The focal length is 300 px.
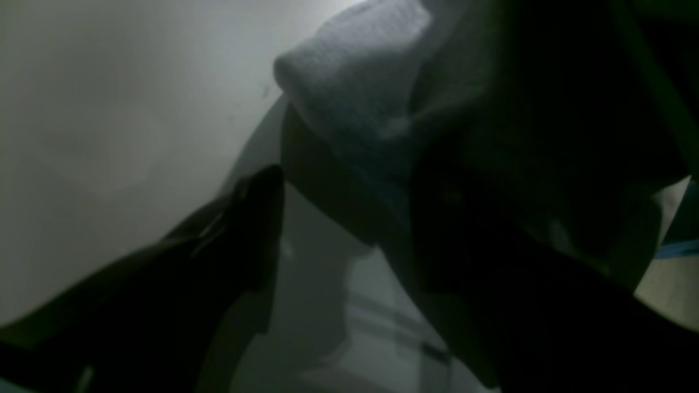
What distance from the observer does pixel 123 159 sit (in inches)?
3.51

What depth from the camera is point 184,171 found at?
93mm

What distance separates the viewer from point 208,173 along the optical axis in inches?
3.72

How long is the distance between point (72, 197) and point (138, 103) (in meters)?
0.034

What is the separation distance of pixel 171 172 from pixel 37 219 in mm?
37

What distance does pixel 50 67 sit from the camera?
3.37 inches

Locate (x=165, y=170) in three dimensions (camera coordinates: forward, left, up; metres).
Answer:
(0.092, 0.059, 0.009)

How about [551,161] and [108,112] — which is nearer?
[108,112]

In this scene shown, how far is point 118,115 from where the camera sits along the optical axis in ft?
0.295

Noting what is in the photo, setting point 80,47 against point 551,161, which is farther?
point 551,161

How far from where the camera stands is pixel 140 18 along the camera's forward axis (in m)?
0.094

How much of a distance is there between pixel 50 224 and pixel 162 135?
0.039 meters

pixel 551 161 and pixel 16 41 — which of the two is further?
pixel 551 161

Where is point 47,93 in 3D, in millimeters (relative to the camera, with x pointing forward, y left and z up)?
(85, 90, 31)

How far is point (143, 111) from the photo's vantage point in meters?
0.092

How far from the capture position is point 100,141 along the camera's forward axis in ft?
0.289

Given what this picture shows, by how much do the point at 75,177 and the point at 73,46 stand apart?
4.0cm

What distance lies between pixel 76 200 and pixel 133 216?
16mm

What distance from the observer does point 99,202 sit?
0.284ft

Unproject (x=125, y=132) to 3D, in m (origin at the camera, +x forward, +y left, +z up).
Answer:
(0.090, 0.070, 0.020)
